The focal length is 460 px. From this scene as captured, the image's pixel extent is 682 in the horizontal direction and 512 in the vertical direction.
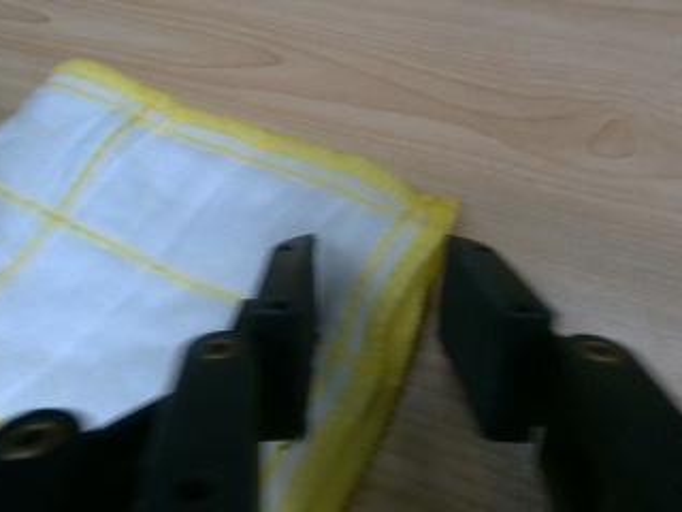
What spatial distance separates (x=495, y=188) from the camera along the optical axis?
0.13 metres

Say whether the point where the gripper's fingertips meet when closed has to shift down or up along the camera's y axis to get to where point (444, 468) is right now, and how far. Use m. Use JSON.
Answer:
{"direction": "down", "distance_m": 0.038}

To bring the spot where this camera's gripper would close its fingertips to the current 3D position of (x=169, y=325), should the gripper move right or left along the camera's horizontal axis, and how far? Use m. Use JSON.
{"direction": "left", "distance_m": 0.042}

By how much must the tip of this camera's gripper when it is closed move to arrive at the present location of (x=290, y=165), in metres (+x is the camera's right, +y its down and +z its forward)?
(-0.019, -0.029, 0.001)

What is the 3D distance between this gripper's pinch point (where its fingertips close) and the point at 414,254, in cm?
2.1

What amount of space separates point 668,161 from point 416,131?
6.8 cm

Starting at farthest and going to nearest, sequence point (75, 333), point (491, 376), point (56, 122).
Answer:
point (56, 122) → point (75, 333) → point (491, 376)

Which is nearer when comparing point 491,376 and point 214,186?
point 491,376

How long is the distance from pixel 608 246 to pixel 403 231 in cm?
5.7

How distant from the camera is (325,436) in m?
0.08

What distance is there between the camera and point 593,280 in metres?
0.11

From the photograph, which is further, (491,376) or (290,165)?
(290,165)

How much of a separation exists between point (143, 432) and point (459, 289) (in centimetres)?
5.6

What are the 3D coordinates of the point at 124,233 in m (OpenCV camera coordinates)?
(-0.050, -0.005, 0.106)

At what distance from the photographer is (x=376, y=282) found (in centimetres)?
9.3

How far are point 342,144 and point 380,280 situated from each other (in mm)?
59

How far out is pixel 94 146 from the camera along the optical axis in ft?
0.38

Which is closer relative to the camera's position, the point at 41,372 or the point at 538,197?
the point at 41,372

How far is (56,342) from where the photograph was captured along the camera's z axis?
0.09 metres

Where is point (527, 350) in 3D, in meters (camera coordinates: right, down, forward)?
(0.029, 0.015, 0.071)

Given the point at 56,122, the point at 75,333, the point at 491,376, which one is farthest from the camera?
the point at 56,122

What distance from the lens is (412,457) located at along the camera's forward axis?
99 mm

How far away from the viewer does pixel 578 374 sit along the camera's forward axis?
0.07 meters

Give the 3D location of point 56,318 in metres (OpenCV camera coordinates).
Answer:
(-0.060, 0.013, 0.096)

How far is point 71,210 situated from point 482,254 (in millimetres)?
95

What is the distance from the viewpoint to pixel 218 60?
158 millimetres
